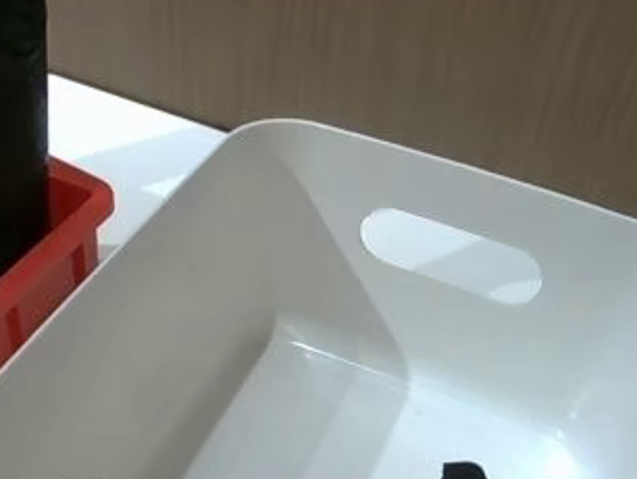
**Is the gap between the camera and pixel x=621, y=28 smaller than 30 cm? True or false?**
false

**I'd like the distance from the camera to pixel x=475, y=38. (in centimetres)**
44.1 cm

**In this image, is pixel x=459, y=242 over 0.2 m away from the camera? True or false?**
true

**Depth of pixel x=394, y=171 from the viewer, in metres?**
0.341 m

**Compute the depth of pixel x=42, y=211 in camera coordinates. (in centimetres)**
36.0 cm

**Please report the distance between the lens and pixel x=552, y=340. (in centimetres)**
36.0 cm

